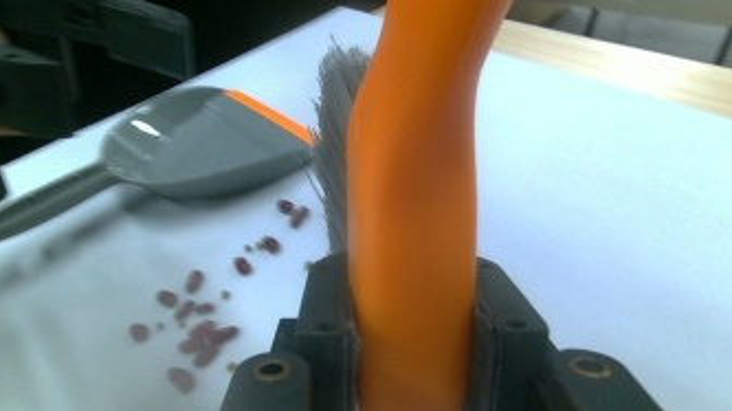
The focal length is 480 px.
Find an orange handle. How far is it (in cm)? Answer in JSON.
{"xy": [412, 128], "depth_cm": 7.4}
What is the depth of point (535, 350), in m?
0.074
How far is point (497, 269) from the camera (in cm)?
9.7
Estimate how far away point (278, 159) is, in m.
0.349
